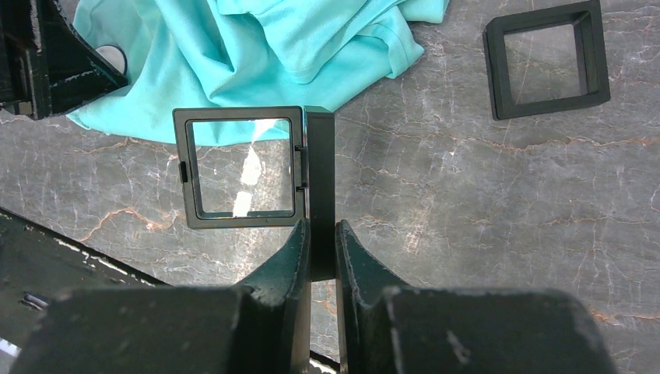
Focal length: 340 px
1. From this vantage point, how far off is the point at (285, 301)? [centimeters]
From the lens, the point at (285, 301) is about 6.3 centimeters away.
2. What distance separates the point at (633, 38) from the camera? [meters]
The depth of the point at (633, 38) is 0.237 meters.
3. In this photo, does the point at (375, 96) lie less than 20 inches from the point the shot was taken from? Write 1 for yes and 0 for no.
1
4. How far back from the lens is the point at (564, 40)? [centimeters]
The distance between the lens and the point at (564, 40) is 24.4 centimeters.
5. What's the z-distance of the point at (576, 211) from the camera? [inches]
The camera sees the point at (576, 211) at a depth of 9.7 inches.
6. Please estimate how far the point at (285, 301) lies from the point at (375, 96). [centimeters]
Between the point at (285, 301) and the point at (375, 96), the distance is 23.0 centimeters.
